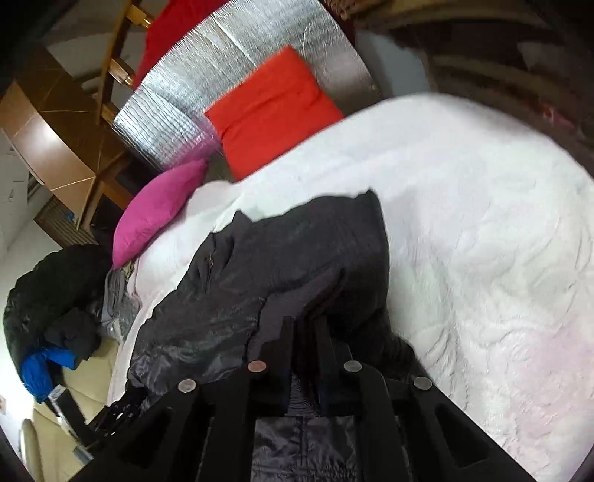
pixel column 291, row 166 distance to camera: 42.3 cm
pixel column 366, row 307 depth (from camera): 14.7 cm
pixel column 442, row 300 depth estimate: 16.2 cm
